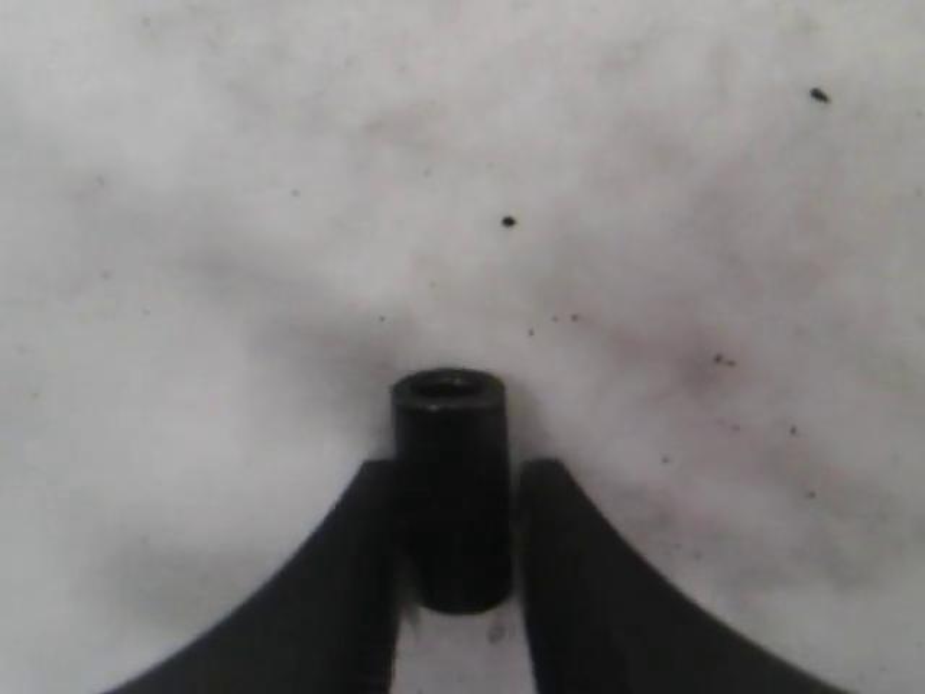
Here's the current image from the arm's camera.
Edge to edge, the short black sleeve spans 0.6 in.
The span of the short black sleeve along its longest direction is 1.4 in.
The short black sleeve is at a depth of 4.0 in.
